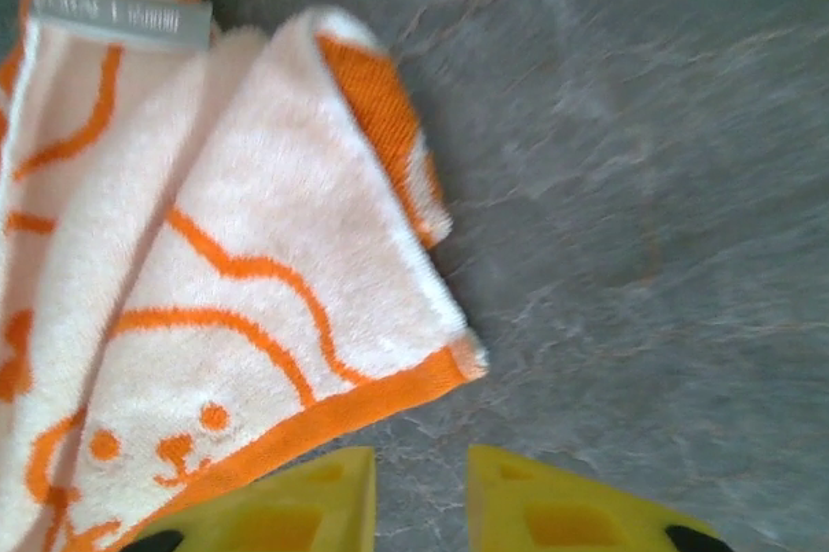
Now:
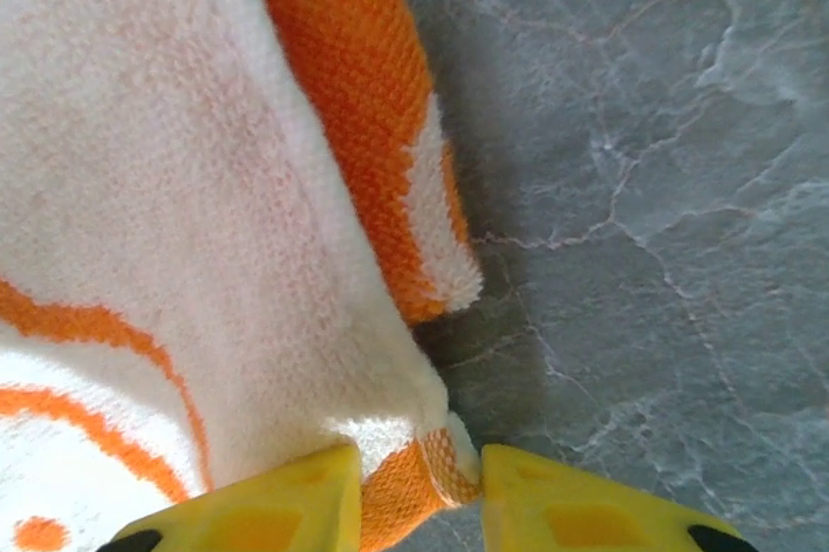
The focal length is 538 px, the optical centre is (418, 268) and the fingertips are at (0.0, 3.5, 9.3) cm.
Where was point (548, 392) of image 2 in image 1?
[495, 288]
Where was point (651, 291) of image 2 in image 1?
[542, 224]
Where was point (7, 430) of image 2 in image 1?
[206, 335]
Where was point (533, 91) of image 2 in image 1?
[473, 122]
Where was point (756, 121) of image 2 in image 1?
[585, 128]
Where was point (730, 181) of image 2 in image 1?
[575, 161]
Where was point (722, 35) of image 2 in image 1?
[563, 86]
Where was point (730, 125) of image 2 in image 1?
[572, 132]
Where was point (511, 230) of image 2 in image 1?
[466, 198]
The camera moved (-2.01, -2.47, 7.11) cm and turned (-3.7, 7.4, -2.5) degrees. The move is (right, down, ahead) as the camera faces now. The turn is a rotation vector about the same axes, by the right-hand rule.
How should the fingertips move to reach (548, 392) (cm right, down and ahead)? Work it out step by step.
Same point in image 1: (495, 288)
Lens distortion: small
Without the rotation = (495, 288) rotated by (3.7, -7.4, 2.5) degrees = (425, 255)
Parallax in y = 255 − 392 = -137 px
Pixels from centre = 255 − 268 = -13 px
Depth = (focal length × move down − pixels from centre × move ahead) / parallax = (538 × (-2.47) − (-13) × 7.11) / (-137) = (-1328.86 − (-92.43)) / (-137) = -1236.43 / (-137) = 9.0 cm
Right of the camera = (x − centre x) × depth / focal length = (548 − 418) × 9.0 / 538 = 2.2 cm
Down from the camera = (y − centre y) × depth / focal length = (392 − 268) × 9.0 / 538 = 2.1 cm
Offset = (right, down, depth) − fingertips = (2.2, 2.1, 9.0) − (0.0, 3.5, 9.3) = (2.2, -1.4, -0.3) cm
Between the fingers? maybe
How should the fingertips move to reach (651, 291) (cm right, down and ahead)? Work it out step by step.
Same point in image 1: (542, 224)
Lens distortion: small
Without the rotation = (542, 224) rotated by (3.7, -7.4, 2.5) degrees = (474, 194)
Parallax in x = 474 − 651 = -177 px
Pixels from centre = 474 − 418 = 56 px
Depth = (focal length × move right − pixels from centre × move ahead) / parallax = (538 × (-2.01) − 56 × 7.11) / (-177) = (-1081.38 − 398.16) / (-177) = -1479.54 / (-177) = 8.4 cm
Right of the camera = (x − centre x) × depth / focal length = (651 − 418) × 8.4 / 538 = 3.6 cm
Down from the camera = (y − centre y) × depth / focal length = (291 − 268) × 8.4 / 538 = 0.4 cm
Offset = (right, down, depth) − fingertips = (3.6, 0.4, 8.4) − (0.0, 3.5, 9.3) = (3.6, -3.1, -0.9) cm
Between the fingers? no
